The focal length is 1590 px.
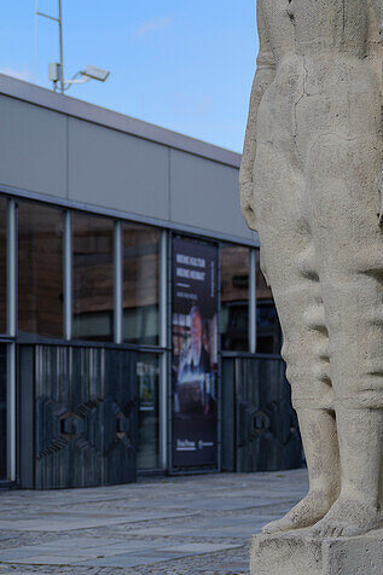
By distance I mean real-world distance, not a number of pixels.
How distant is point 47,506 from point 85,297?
5.76 metres

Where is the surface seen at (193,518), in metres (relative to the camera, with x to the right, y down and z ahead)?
(0.03, 2.48, 17.00)

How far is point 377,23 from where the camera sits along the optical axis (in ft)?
19.6

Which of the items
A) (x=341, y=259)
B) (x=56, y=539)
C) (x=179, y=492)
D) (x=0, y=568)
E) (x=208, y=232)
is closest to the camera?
(x=341, y=259)

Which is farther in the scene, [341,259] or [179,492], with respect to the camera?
[179,492]

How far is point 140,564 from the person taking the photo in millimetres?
12341

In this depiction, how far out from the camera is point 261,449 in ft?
92.2

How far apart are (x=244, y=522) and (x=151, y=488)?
6.80m

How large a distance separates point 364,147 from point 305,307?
0.68 metres

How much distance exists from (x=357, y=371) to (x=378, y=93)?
3.44ft

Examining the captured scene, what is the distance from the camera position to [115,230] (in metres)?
25.2

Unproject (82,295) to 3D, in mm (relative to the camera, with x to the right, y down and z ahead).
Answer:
(-1659, 120, 24296)

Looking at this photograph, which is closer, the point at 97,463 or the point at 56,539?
the point at 56,539

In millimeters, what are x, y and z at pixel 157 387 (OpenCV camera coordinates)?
(-553, 1633, 26014)

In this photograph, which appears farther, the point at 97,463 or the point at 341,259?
the point at 97,463

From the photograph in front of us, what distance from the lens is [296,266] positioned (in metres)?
6.15

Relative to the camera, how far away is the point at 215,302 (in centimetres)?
2792

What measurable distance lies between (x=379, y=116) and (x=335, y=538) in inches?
62.0

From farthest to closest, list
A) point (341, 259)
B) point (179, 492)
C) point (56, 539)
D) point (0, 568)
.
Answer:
point (179, 492) → point (56, 539) → point (0, 568) → point (341, 259)

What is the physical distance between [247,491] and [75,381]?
116 inches

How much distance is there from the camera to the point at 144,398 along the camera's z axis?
25550mm

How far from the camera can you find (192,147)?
2726 centimetres

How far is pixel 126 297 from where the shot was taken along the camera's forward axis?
2532 centimetres
